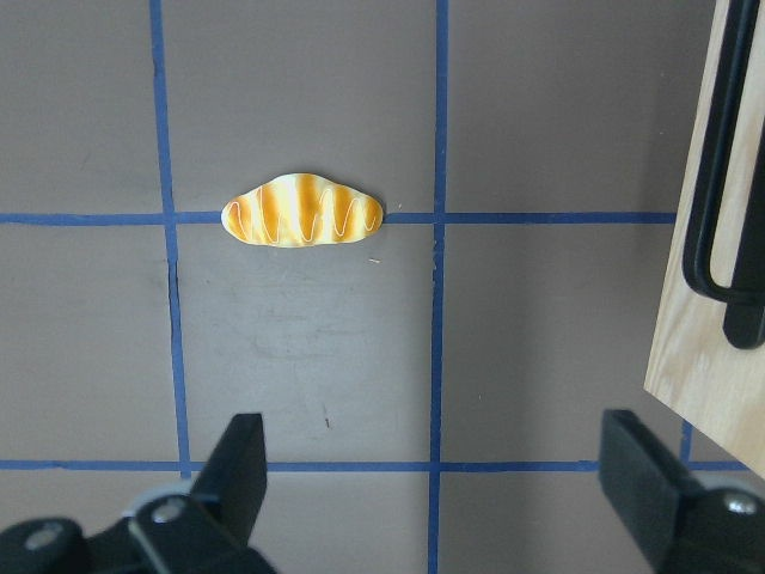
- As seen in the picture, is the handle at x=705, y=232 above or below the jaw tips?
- Above
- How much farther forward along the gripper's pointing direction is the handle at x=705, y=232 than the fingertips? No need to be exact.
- 11 cm
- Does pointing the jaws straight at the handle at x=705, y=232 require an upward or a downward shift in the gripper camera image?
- Up
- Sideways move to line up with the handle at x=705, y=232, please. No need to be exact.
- 13 cm right
